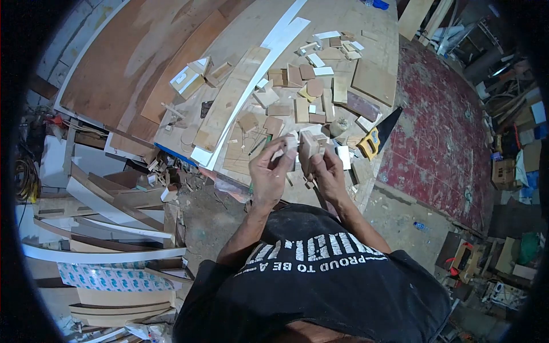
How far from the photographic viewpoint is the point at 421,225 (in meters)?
1.410

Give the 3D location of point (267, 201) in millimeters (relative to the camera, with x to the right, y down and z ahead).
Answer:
(-31, 44, 324)

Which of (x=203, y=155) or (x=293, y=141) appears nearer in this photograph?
(x=293, y=141)

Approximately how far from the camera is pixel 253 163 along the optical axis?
0.322 metres

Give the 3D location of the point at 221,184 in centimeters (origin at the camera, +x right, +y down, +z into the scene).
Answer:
(-29.8, 3.3, 80.3)

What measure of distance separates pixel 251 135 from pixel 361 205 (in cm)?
58.6

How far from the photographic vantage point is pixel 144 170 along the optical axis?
1212 mm

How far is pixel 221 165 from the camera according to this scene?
2.445 feet

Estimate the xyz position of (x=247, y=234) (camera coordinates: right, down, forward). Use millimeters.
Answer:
(-76, 119, 347)

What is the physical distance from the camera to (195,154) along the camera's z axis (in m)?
0.726

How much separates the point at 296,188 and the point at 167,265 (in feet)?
4.901

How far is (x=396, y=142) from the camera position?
54.02 inches

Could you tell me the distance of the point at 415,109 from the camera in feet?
4.517

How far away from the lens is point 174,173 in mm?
1449

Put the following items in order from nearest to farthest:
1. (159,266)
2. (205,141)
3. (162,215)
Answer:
(205,141)
(159,266)
(162,215)

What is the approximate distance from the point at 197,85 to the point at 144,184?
111.3 centimetres

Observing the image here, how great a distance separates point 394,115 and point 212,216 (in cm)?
157.1

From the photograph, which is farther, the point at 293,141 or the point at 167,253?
the point at 167,253

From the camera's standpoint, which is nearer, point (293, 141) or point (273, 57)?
point (293, 141)

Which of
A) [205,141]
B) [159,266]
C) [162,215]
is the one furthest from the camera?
[162,215]

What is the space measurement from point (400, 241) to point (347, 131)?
1.463 meters

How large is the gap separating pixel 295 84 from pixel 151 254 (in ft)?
5.671

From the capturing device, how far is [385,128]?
2.454ft
